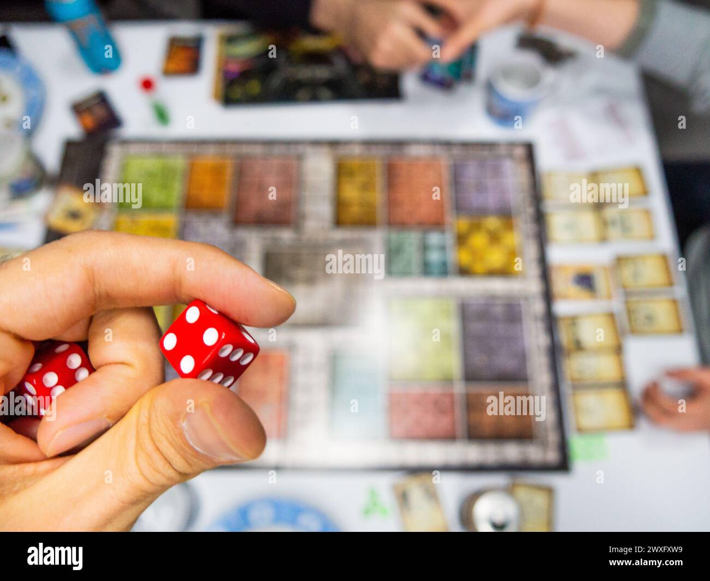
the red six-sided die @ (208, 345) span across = 1.6 centimetres
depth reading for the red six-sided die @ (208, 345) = 14.5 centimetres
